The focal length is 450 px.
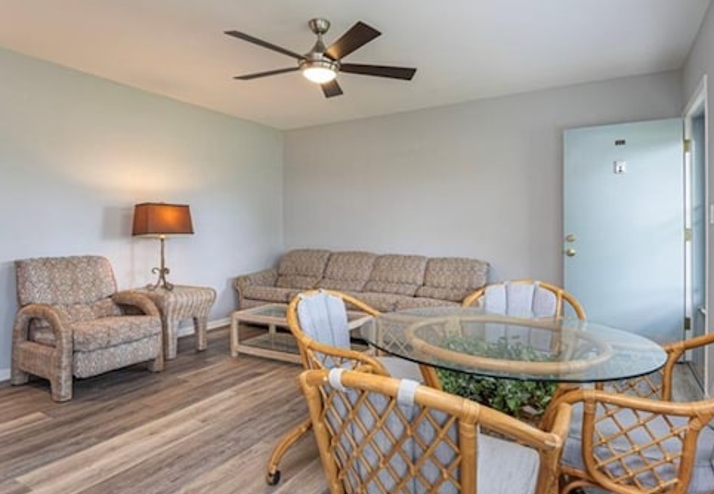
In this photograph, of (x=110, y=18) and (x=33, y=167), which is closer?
(x=110, y=18)

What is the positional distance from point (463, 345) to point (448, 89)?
3066mm

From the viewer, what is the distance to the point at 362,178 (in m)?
5.41

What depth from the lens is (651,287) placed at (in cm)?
361

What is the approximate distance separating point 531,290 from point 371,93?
267 cm

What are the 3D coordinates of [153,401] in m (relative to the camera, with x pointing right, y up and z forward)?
(-1.35, -1.02, 3.03)

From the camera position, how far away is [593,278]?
3.84 metres

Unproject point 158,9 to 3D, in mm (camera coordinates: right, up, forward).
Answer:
(-1207, 1451, 2685)

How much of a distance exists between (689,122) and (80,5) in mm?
4384

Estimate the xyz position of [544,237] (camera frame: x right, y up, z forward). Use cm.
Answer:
(182, 10, 428)

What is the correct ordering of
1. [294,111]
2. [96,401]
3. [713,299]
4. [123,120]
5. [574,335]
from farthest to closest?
[294,111], [123,120], [96,401], [713,299], [574,335]

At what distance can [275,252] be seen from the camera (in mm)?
6011

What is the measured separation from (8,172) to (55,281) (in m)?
0.90

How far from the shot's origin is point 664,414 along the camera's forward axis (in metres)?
1.25

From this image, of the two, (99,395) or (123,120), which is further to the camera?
(123,120)

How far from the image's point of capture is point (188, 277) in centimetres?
482

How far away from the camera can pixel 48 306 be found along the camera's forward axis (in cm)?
318

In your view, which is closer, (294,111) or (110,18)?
(110,18)

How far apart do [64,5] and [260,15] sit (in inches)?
45.6

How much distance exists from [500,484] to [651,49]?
137 inches

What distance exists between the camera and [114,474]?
7.10ft

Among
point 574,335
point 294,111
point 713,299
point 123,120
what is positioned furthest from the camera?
point 294,111

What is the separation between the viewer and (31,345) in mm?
3235
